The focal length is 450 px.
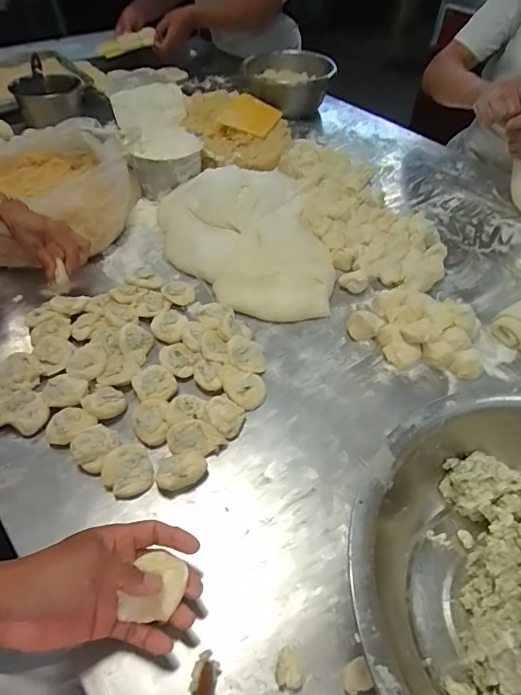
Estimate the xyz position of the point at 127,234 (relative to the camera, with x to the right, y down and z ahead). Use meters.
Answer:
(-0.244, -0.208, 0.835)

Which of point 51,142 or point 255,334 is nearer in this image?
point 255,334

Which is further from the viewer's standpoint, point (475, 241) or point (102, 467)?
point (475, 241)

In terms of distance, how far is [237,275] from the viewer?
72.1 cm

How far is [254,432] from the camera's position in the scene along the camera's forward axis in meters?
0.567

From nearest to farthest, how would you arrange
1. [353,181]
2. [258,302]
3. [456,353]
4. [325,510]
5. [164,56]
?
[325,510] < [456,353] < [258,302] < [353,181] < [164,56]

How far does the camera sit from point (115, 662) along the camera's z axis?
40.1 cm

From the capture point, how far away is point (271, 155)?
3.353 feet

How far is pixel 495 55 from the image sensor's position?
1138 mm

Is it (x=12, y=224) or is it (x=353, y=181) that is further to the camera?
(x=353, y=181)

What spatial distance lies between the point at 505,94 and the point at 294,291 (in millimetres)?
604

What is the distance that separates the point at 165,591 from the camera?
387mm

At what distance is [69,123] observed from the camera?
88.8cm

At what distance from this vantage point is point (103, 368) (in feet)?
1.988

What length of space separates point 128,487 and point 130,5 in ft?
5.571

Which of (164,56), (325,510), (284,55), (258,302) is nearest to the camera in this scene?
(325,510)

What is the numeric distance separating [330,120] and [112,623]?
1.279 metres

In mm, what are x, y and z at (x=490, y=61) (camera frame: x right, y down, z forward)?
(592, -733, 1148)

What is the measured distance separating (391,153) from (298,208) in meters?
0.436

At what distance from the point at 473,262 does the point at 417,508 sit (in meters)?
0.527

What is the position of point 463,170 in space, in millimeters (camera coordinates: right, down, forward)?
(489, -425, 1070)

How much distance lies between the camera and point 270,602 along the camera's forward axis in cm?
43.7

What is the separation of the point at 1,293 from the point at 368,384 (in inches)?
23.91
